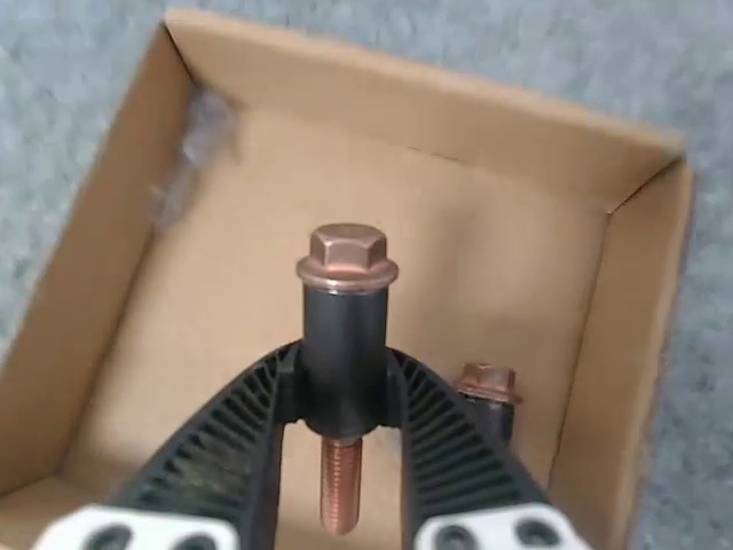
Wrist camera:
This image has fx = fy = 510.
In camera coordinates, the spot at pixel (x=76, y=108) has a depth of 21.2 centimeters.
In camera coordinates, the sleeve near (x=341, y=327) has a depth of 10.9 centimeters.
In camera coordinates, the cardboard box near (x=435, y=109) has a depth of 17.4 centimeters.
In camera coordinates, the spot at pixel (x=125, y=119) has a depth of 17.5 centimeters.
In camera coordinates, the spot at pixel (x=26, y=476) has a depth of 17.0 centimeters.
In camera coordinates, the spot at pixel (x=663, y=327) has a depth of 13.9 centimeters.
